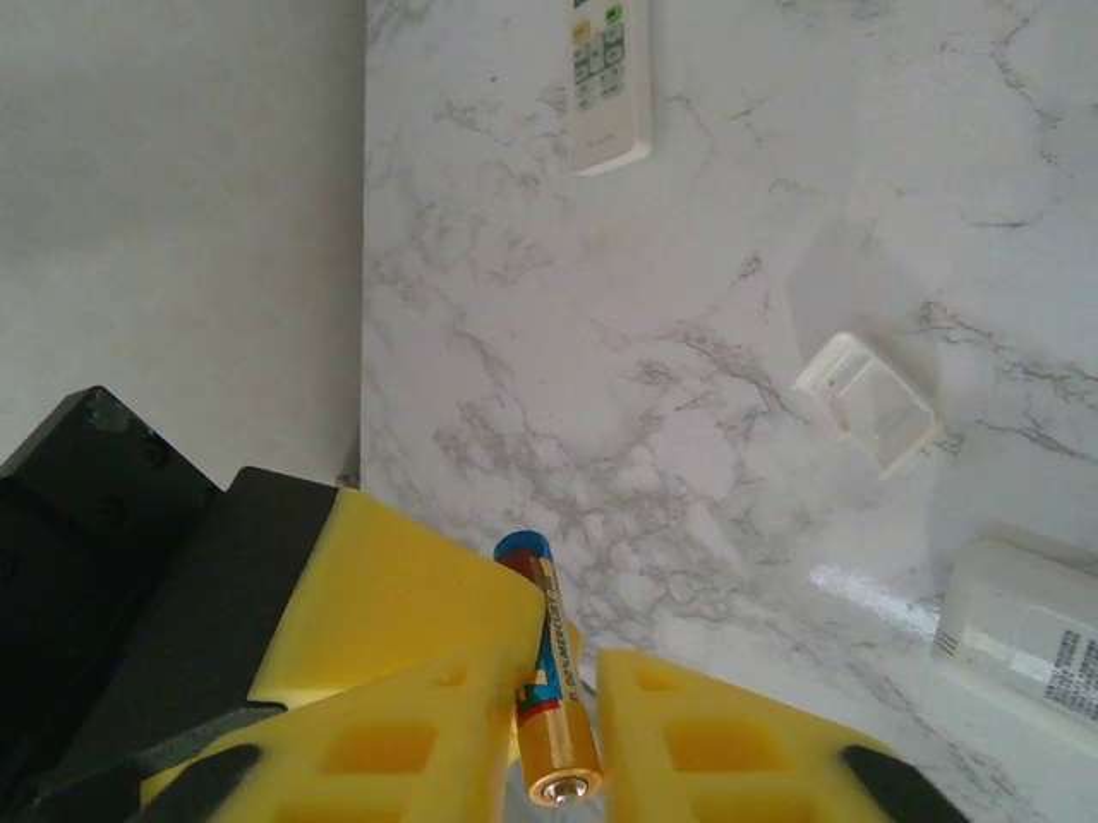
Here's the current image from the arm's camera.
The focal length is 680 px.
Q1. Set the gripper width for the small white battery cover: how wide is it? No need to be exact. Say it as you would aloud.
A1. Three centimetres

Q2. Looking at this picture, how long is the small white battery cover? No need to be exact. Say it as you would aloud.
A2. Six centimetres

Q3. Determine whether the remote control or the small white battery cover is closer to the camera.
A3. The small white battery cover

